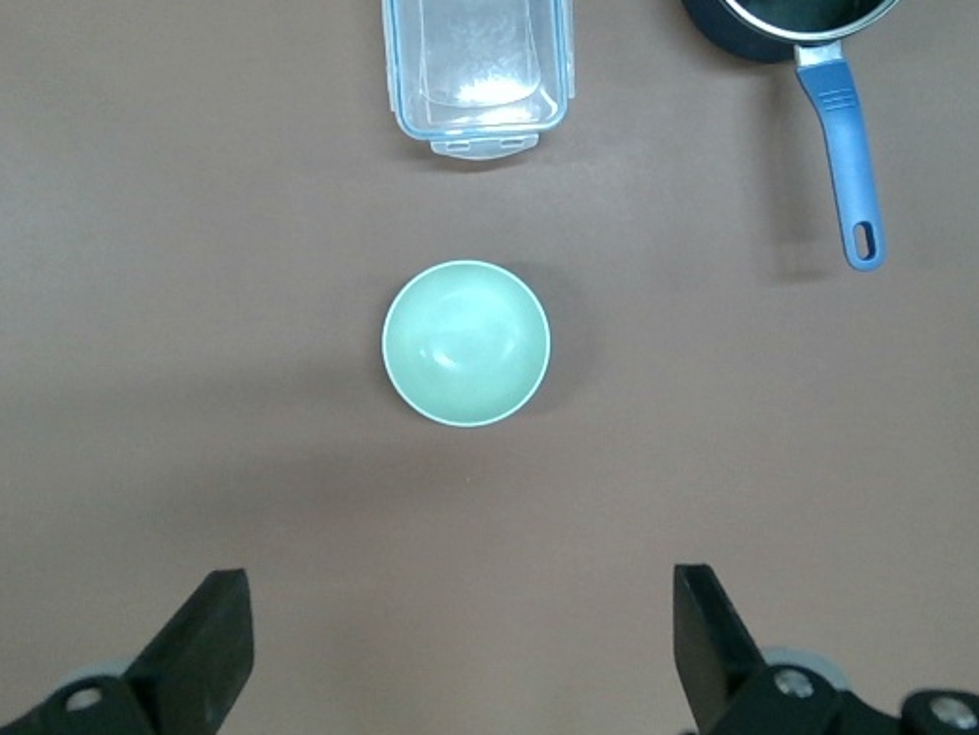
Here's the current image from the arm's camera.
> Before I do anything, I need to know how wide the green bowl at [465, 325] is. (Unit: centimetres)
The real-world width of the green bowl at [465, 325] is close to 13.7 cm.
